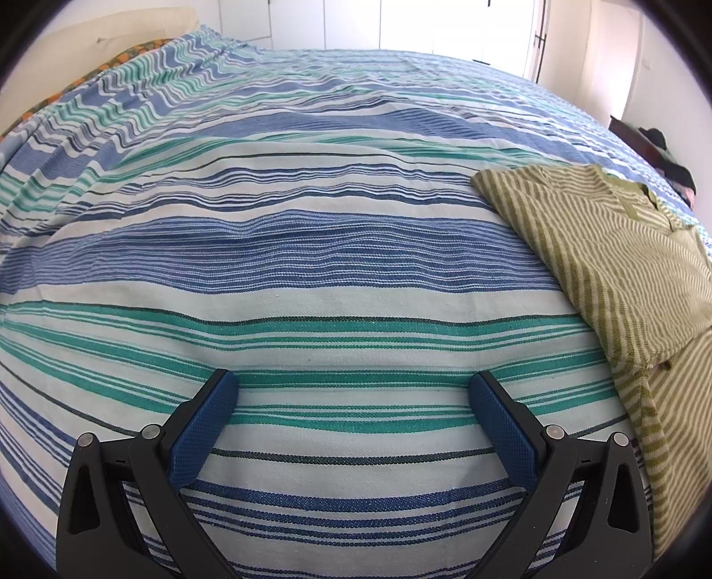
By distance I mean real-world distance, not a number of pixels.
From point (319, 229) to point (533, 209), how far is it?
0.146 m

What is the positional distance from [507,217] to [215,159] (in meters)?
0.227

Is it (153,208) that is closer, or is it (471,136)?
(153,208)

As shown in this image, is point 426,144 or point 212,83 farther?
point 212,83

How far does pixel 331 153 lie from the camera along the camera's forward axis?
19.4cm

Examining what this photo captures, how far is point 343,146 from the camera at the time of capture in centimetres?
20.2

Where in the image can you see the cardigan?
(613, 263)

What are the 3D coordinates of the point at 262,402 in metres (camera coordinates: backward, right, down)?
(-0.091, -0.033, 0.039)

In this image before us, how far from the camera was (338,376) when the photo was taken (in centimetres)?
9.4

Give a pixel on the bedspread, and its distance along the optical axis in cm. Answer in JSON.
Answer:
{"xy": [311, 249], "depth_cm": 13.0}

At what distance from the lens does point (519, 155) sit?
21.6 centimetres

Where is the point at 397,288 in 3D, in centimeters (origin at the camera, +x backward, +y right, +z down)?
(-11.6, 1.9, -0.2)

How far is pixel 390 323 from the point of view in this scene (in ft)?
0.346

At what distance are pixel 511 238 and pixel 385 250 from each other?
8.0 centimetres

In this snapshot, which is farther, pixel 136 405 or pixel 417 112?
pixel 417 112

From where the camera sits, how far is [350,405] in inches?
3.50

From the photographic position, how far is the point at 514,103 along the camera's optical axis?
37.0 cm

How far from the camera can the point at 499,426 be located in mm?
72

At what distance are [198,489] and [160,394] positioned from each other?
0.132 ft
